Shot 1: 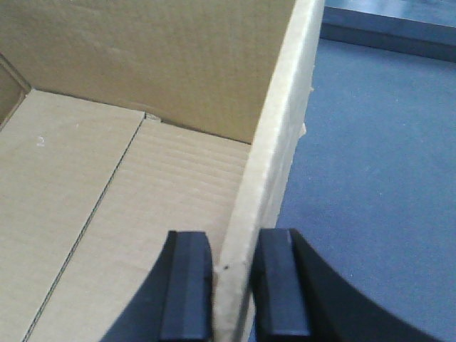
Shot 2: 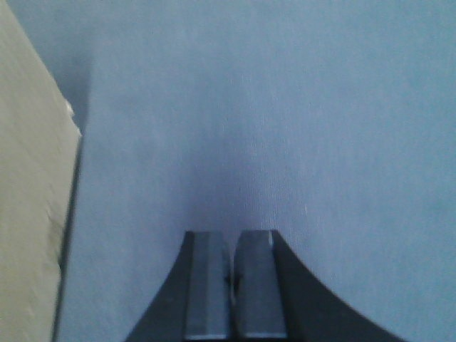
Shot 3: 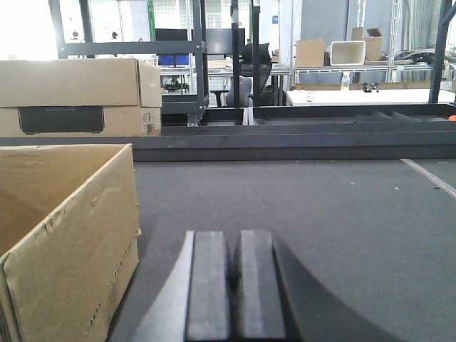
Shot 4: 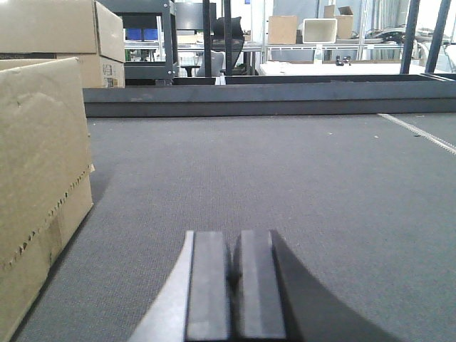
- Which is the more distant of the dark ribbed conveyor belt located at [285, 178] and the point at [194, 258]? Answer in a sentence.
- Seen from the camera, of the dark ribbed conveyor belt located at [285, 178] and the point at [194, 258] the further one is the dark ribbed conveyor belt located at [285, 178].
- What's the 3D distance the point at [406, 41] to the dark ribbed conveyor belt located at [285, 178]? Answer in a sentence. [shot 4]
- The estimated distance from the dark ribbed conveyor belt located at [285, 178] to the point at [406, 41] is 1836mm.
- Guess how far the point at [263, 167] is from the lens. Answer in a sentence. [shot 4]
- The camera sees the point at [263, 167] at a depth of 618mm.
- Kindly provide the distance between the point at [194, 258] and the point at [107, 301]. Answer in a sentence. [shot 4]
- A straight line from the point at [194, 258] to the point at [107, 301] would be 269mm long.
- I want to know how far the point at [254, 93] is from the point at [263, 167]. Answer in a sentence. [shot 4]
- A straight line from the point at [254, 93] to the point at [263, 167] would be 359mm long.
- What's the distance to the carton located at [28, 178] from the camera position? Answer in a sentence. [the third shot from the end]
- Along the camera's viewing axis, the carton located at [28, 178] is 269mm out.
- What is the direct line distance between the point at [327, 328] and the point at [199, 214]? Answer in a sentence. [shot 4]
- A string stretched from the point at [327, 328] to the point at [199, 214] would measure 405mm.
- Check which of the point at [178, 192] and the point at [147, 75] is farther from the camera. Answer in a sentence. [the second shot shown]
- Between the point at [147, 75] and the point at [178, 192], the one that lies farther from the camera is the point at [147, 75].
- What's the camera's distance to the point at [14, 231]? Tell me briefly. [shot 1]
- The camera is separated from the point at [14, 231] by 313mm.
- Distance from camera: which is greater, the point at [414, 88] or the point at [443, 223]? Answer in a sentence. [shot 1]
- Depth comparison of the point at [414, 88] and the point at [443, 223]: the farther is the point at [414, 88].
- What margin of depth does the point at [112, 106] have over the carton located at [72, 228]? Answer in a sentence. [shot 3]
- Compared with the carton located at [72, 228], the point at [112, 106] is farther from the lens by 703mm.
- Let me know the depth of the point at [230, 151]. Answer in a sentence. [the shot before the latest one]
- Relative to the camera, the point at [230, 151] sits at a depth of 1014mm.
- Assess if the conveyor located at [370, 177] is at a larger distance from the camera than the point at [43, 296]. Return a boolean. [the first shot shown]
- True
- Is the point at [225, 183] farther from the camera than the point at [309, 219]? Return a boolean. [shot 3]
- True
